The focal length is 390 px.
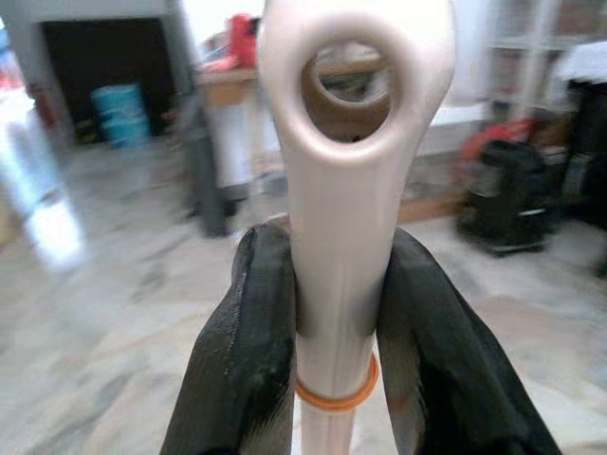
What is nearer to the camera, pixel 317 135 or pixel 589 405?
pixel 317 135

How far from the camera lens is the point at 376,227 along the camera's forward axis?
0.069 m

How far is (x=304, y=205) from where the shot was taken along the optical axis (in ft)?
0.224

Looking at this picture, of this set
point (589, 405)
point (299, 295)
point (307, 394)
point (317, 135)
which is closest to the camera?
point (317, 135)

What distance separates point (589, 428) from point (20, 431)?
1.308m

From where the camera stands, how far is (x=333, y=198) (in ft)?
0.212

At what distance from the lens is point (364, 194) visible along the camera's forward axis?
0.210ft

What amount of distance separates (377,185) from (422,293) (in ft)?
0.073

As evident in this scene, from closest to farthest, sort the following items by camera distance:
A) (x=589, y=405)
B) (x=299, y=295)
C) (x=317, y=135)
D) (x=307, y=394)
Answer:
(x=317, y=135)
(x=299, y=295)
(x=307, y=394)
(x=589, y=405)

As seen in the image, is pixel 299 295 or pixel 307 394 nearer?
pixel 299 295

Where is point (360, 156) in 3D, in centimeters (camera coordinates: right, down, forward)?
(0.8, -1.1, 6.1)

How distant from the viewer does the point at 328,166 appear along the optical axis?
61 mm

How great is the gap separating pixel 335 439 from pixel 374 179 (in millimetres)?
96

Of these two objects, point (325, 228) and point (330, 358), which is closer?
point (325, 228)

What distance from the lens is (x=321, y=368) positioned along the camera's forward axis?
0.098m

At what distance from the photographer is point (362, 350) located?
9.4 cm

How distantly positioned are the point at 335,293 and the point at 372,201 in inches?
0.89

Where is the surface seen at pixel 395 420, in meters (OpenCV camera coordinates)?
(0.017, 0.037, 0.073)

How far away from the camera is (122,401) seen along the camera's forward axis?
96.3cm

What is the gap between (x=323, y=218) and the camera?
68 millimetres

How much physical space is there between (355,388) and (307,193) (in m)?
0.064

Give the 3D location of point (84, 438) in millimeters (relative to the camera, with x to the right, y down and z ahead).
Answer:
(-514, 492, 887)

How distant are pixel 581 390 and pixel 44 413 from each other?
51.92 inches
